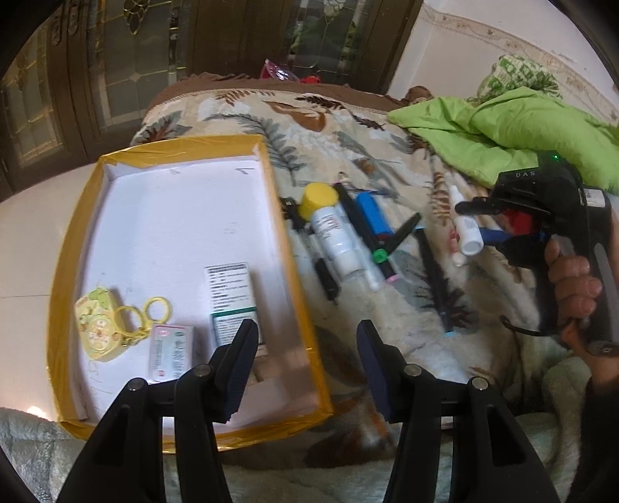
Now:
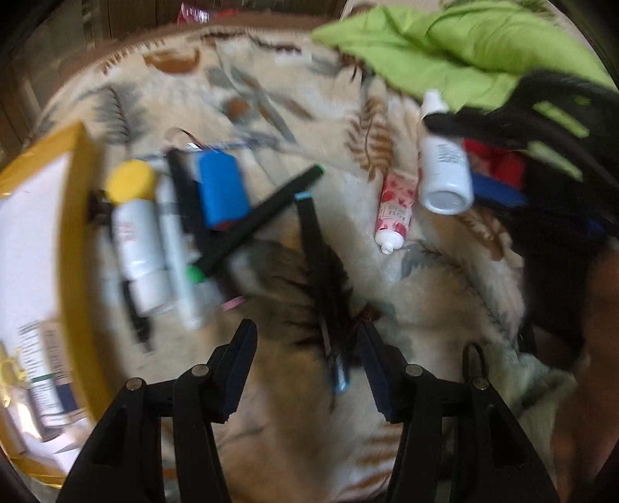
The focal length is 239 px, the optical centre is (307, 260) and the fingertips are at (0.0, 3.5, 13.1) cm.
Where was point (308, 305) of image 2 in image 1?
[427, 287]
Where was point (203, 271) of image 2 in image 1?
[387, 256]
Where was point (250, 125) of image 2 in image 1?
[379, 181]
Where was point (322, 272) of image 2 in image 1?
[432, 270]
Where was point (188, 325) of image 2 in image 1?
[371, 286]
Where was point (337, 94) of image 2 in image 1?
[417, 168]
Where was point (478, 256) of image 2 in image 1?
[505, 277]
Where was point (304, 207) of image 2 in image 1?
[420, 234]
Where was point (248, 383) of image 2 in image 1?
[403, 326]
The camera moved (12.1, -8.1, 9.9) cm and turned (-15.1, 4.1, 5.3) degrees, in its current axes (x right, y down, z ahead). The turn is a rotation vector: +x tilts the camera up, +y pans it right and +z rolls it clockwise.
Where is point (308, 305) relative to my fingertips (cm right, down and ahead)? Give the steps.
In image 1: (427, 287)
Lens distortion: too large to triangulate
Depth ≈ 16.3 cm
Right of the camera = (x - centre x) × depth / focal length = (308 - 307) × 16.3 / 239 = 0.1 cm
Down from the camera = (y - centre y) × depth / focal length = (305 - 260) × 16.3 / 239 = 3.1 cm
Offset = (right, down, depth) - fingertips = (0.1, 3.1, 16.3) - (0.0, 3.5, 13.1) = (0.1, -0.4, 3.2) cm
Would the fingertips close on that exact spot? no
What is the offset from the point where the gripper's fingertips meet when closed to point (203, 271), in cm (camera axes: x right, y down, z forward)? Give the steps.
In image 1: (387, 256)
Lens distortion: too large to triangulate
Depth ≈ 13.1 cm
Right of the camera ≈ -6.1 cm
Down from the camera ≈ 0.6 cm
Offset = (right, down, depth) - fingertips = (-6.1, 0.6, 13.1) - (0.0, 3.5, 13.1) = (-6.1, -2.9, 0.0) cm
Would the fingertips close on that exact spot? no
